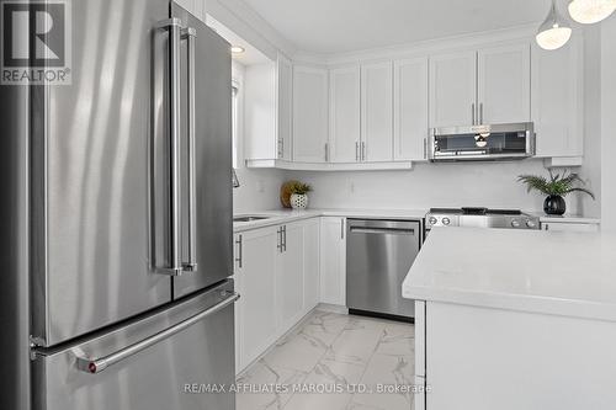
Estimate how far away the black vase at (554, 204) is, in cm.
285.0
